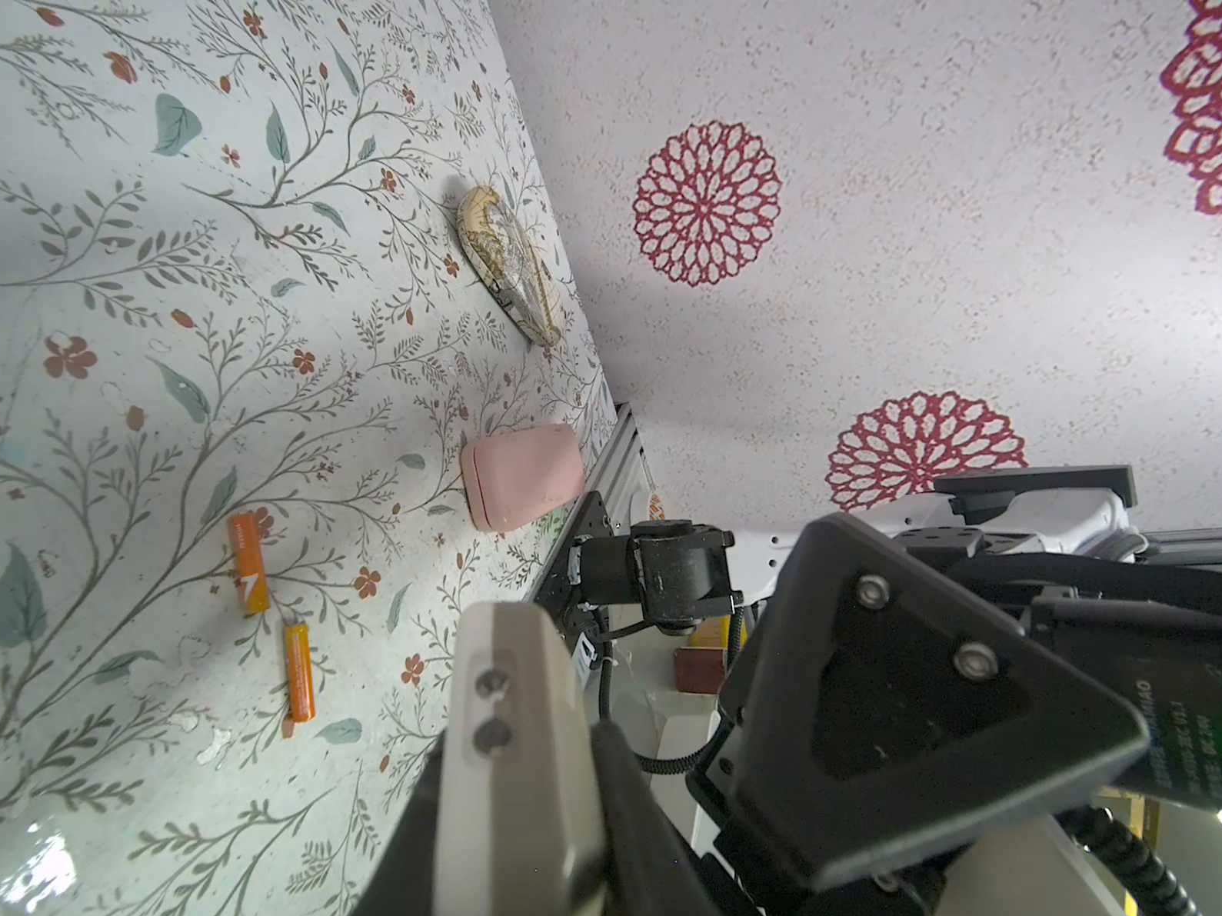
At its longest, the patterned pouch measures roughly 153 mm.
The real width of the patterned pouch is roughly 56 mm.
